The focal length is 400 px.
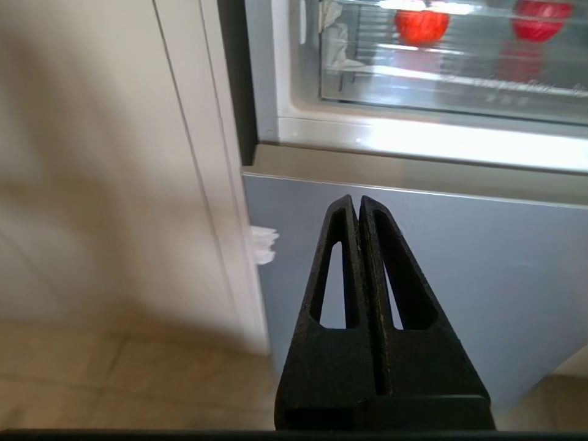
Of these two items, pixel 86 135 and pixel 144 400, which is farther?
pixel 144 400

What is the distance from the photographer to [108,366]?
1150mm

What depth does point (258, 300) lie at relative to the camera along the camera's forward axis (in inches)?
35.35

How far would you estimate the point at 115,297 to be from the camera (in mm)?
994

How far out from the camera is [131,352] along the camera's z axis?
1.171 metres

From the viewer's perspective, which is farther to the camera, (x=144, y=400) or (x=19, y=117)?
(x=144, y=400)

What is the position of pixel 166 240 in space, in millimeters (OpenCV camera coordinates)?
(-238, 37, 770)

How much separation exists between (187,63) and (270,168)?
15.8 cm

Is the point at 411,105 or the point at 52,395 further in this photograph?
the point at 52,395

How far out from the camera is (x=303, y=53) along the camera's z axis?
449 mm

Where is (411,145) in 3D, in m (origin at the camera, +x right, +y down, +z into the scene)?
(0.151, -0.097, 0.504)

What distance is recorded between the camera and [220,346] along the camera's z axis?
3.724ft

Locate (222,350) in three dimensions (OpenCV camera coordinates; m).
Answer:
(-0.202, 0.369, 1.156)

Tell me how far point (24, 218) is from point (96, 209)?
0.529ft

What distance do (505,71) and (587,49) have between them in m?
0.093

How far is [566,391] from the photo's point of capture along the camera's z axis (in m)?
1.035

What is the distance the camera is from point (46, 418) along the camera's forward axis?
107.0 centimetres

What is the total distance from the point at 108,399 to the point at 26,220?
1.854 feet

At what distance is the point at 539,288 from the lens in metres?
0.582

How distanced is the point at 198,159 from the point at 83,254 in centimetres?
41.4

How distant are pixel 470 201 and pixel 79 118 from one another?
0.536m
